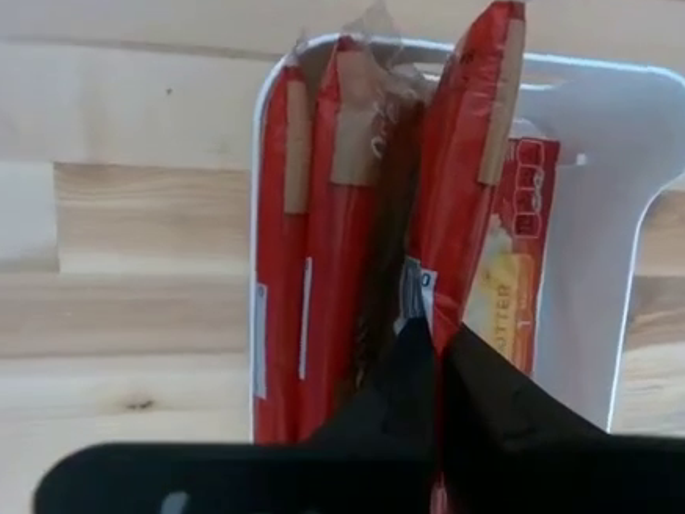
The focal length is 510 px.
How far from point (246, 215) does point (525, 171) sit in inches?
4.63

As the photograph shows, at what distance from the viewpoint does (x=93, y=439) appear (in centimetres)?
22.3

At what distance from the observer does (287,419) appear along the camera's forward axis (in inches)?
4.72

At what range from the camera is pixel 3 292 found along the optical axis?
0.683 feet

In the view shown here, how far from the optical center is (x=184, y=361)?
0.223 m

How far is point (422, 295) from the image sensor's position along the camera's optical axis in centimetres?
9.2

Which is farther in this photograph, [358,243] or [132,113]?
[132,113]

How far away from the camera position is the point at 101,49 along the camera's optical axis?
19.7 centimetres

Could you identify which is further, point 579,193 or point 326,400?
point 579,193

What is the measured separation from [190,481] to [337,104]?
85 mm

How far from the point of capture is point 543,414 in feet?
0.209

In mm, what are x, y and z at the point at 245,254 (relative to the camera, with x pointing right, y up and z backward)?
(-40, 1, -218)

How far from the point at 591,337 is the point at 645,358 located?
2.51 inches

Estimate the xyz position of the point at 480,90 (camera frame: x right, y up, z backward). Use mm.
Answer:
(25, 30, -91)

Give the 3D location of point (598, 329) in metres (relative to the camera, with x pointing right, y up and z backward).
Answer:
(0.111, -0.032, -0.213)

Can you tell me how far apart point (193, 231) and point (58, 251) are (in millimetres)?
52

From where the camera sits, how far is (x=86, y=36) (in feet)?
0.643

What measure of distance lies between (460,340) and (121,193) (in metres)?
0.165

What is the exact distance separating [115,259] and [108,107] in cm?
5.9

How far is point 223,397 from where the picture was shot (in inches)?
8.97
